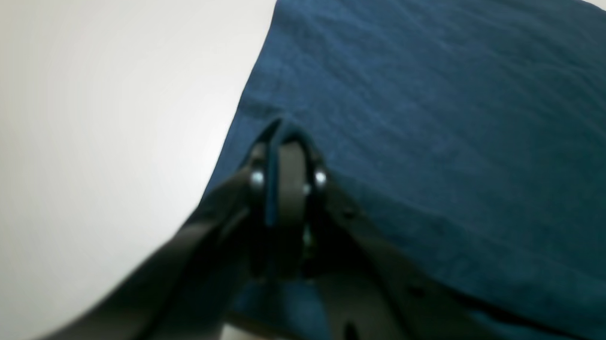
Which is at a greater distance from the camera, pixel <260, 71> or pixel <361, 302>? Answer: Pixel <260, 71>
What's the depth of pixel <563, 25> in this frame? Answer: 27.3 centimetres
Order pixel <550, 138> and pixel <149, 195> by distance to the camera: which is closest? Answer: Pixel <149, 195>
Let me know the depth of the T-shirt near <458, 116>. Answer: 22.3 centimetres
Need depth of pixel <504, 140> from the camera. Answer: 22.4 centimetres
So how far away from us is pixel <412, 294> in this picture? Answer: 6.1 centimetres
